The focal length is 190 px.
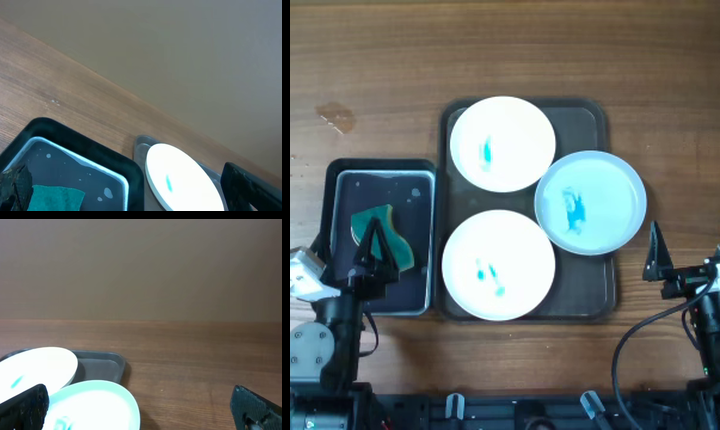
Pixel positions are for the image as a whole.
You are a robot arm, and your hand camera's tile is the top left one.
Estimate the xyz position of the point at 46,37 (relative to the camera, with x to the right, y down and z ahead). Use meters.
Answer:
(-0.279, -0.201, 0.543)

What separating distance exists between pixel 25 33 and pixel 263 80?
2.395 ft

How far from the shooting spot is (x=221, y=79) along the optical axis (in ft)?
2.013

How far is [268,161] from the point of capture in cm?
79.6

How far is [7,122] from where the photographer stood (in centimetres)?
27.1

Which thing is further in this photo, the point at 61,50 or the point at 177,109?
the point at 177,109

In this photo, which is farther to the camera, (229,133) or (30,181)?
(229,133)

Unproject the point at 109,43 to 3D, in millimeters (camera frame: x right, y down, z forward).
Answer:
(-93, -182, 556)

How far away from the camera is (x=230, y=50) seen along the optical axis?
1.868 ft

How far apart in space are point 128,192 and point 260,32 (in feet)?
1.789

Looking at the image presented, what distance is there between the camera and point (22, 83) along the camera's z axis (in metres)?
0.357

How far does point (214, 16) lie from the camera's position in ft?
1.716

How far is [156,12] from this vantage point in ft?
1.687

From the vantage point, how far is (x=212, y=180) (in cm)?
49.3

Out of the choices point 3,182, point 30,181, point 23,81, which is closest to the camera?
point 3,182

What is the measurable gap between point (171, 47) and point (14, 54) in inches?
16.18

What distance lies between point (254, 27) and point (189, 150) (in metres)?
0.382

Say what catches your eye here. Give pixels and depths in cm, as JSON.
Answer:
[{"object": "white plate", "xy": [179, 175], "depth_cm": 41.8}, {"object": "sponge", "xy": [56, 198], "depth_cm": 20.4}, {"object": "basin", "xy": [85, 146], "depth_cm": 29.0}]
